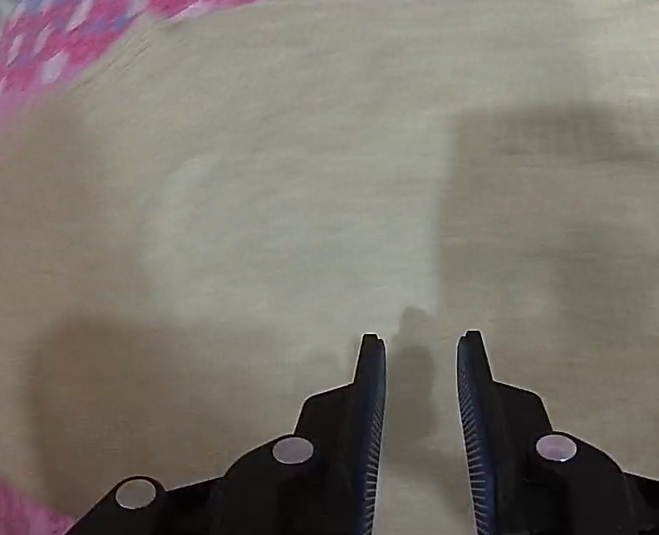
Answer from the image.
Work out which of pixel (28, 133) and the small beige knit sweater located at (499, 182) is closer to the camera.
Answer: the small beige knit sweater located at (499, 182)
Range to pixel (114, 277)?
Answer: 20.9 centimetres
Where along the depth axis is pixel (12, 287), counting from the camera?
Answer: 27.1 centimetres
Tell me which of pixel (123, 95) and pixel (582, 108) sits nearer to the lens.
Answer: pixel (582, 108)
